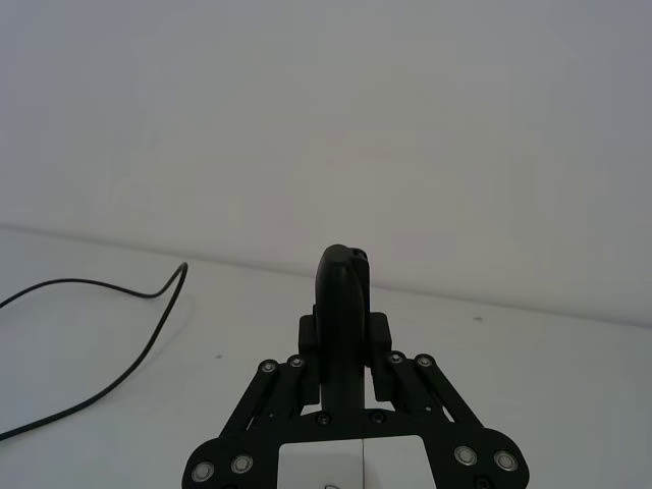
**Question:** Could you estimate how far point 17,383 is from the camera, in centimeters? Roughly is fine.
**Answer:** 32 cm

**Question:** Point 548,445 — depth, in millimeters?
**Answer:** 290 mm

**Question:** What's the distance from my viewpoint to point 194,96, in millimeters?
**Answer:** 481 mm

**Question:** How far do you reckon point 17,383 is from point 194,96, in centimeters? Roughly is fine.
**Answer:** 34 cm

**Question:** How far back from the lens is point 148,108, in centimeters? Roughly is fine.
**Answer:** 51 cm

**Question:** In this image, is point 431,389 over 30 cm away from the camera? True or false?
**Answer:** false

